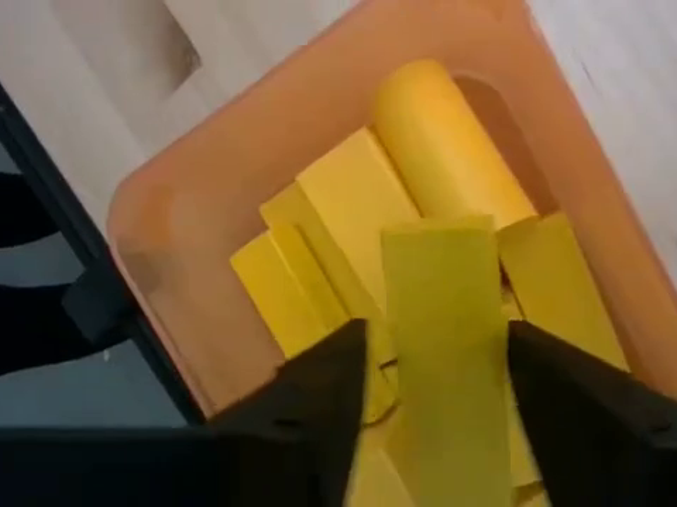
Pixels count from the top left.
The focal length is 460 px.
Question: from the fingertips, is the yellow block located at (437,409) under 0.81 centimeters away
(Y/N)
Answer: N

